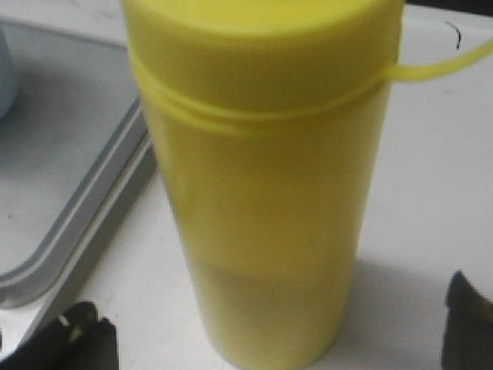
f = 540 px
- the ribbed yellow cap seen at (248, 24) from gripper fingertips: 65 millimeters
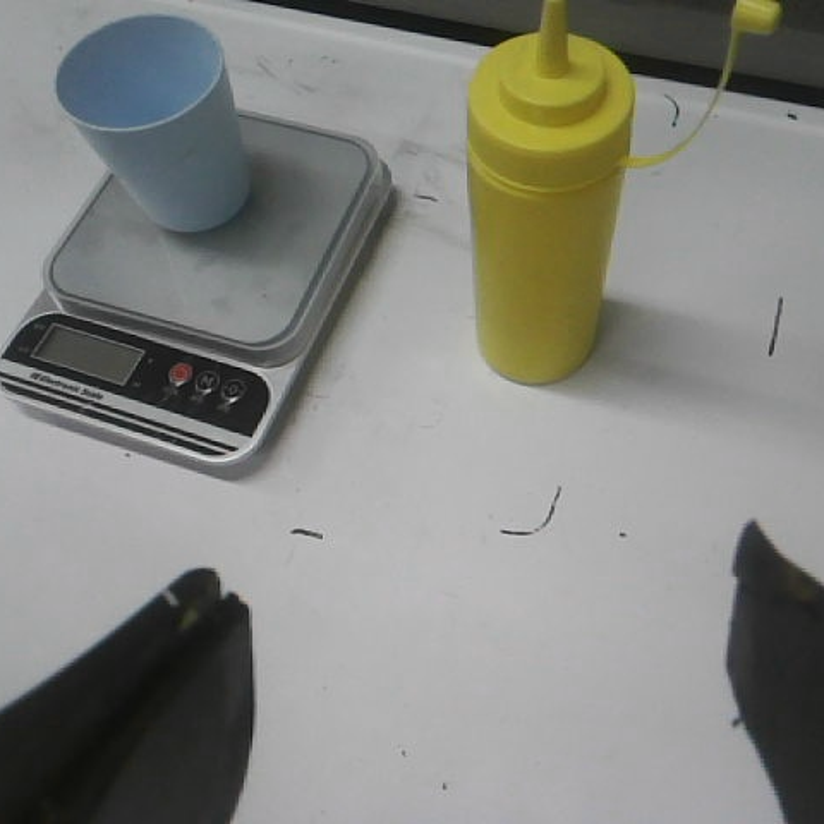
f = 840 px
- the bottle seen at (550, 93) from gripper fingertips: 219 millimeters
